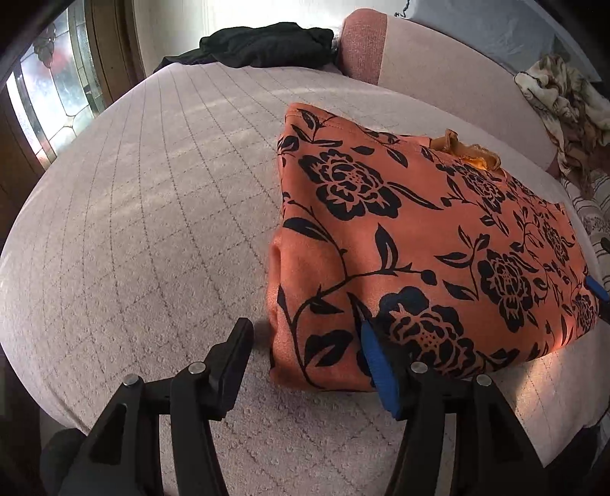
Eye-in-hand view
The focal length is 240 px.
is point (x=124, y=313) closer than 5.4 cm to the camera
Reply YES or NO.
NO
Tell which is farther away: point (x=297, y=126) or point (x=317, y=216).
point (x=297, y=126)
Can you tell if point (x=437, y=260) is closer to the camera than point (x=331, y=421)? Reply YES or NO.
NO
What's the distance from my viewpoint to point (x=377, y=302)? Report lengths in centimeters. Number only.
12.3
What's the depth to point (x=483, y=331)? Report lengths in centimeters. Number only.
11.6
